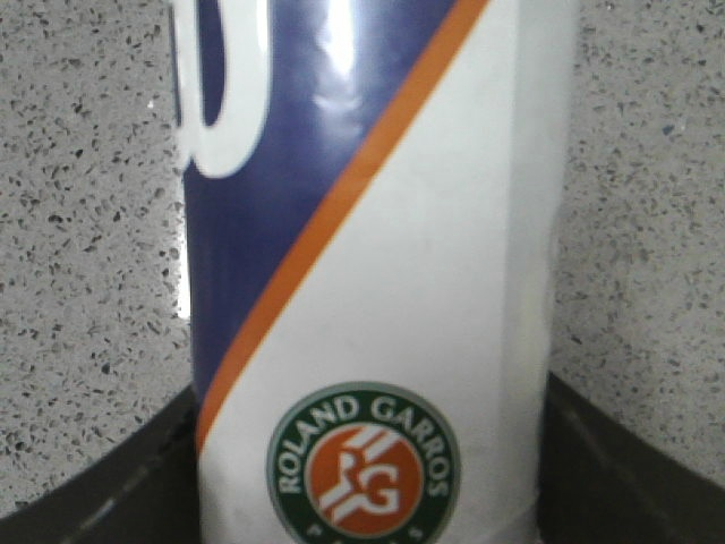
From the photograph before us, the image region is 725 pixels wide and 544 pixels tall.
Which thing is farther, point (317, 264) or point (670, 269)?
point (670, 269)

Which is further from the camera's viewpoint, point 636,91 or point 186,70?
point 636,91

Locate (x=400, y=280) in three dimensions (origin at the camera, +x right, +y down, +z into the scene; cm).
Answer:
(0.4, 0.3, 6.9)

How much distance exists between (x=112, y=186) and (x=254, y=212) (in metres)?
0.11

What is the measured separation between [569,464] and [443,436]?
0.02 m

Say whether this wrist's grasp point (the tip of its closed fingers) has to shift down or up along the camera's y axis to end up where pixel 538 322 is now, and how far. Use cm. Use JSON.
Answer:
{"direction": "up", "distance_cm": 2.3}

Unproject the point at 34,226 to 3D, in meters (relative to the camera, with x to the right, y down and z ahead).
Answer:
(-0.096, -0.010, 0.162)

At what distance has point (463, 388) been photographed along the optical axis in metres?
0.07

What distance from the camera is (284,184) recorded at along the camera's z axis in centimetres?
6.6

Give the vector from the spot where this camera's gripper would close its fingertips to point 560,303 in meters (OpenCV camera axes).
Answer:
(0.055, -0.019, 0.045)

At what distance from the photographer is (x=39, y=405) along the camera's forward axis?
0.536ft

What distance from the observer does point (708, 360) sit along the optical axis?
0.545 ft

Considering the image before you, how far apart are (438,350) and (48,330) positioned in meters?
0.14

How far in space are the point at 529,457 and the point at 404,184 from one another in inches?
1.72

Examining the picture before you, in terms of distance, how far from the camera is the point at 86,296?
0.536 ft

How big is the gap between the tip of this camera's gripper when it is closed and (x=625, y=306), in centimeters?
8.9

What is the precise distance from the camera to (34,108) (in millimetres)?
161

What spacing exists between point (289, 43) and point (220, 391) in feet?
0.15

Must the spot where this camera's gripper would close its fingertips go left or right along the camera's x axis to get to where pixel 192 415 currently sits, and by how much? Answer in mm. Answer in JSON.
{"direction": "left", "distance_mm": 28}

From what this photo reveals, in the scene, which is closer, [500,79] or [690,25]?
[500,79]

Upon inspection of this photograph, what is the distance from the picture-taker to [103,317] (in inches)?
6.45

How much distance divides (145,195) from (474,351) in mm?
124

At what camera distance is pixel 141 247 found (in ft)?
0.54

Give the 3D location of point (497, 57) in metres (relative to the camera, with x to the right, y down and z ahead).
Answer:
(0.016, -0.024, 0.066)

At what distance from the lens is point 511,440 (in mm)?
80
